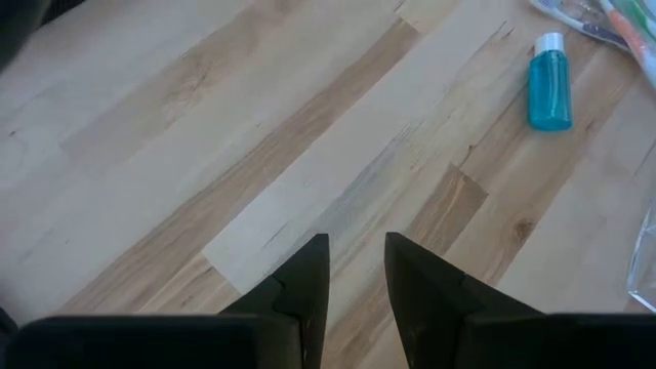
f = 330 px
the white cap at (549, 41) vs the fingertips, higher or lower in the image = higher
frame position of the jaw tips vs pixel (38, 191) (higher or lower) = lower
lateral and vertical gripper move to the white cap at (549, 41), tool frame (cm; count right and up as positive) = [18.7, 7.8]
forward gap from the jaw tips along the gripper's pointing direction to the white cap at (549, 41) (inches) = 9.0
